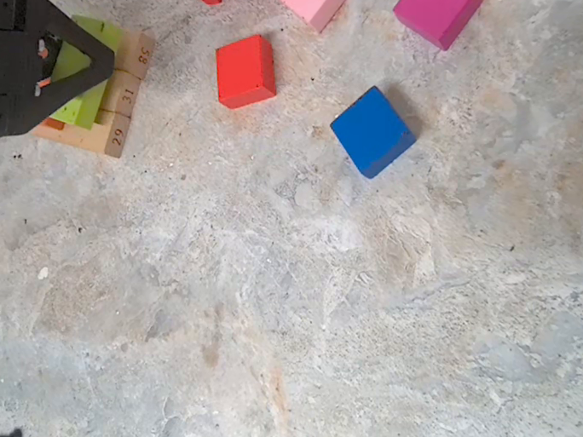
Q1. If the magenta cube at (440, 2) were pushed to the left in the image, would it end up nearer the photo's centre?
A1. Yes

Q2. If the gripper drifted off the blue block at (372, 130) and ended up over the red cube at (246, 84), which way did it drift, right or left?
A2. Left

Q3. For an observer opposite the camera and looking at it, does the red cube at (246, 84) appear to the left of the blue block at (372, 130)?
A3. No

